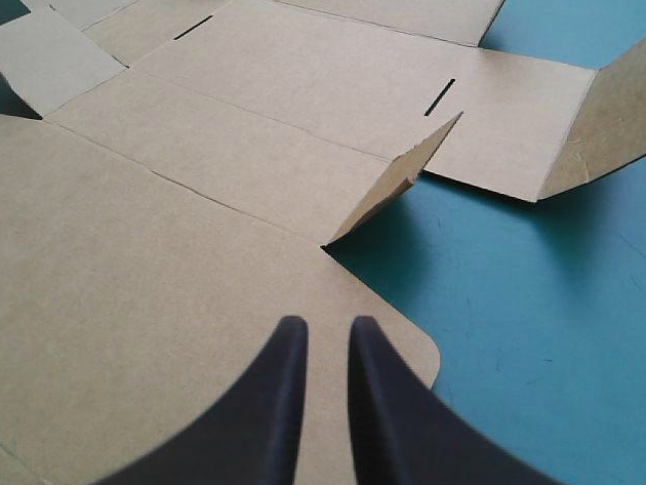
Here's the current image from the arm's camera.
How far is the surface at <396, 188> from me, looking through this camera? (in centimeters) 26.8 centimeters.
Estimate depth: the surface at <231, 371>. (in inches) 10.9 inches.
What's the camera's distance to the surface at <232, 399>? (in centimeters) 8.4 centimeters.
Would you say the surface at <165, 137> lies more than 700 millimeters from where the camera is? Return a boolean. False
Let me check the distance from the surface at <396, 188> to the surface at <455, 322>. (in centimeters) 8.7 centimeters.
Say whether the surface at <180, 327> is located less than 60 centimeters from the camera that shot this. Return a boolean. True
